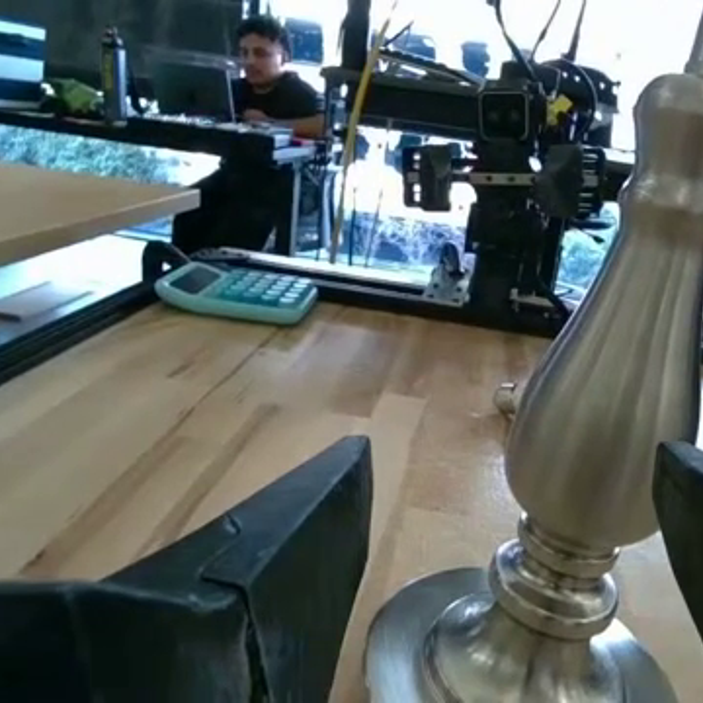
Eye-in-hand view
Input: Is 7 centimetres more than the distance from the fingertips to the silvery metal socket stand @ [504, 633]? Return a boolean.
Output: False
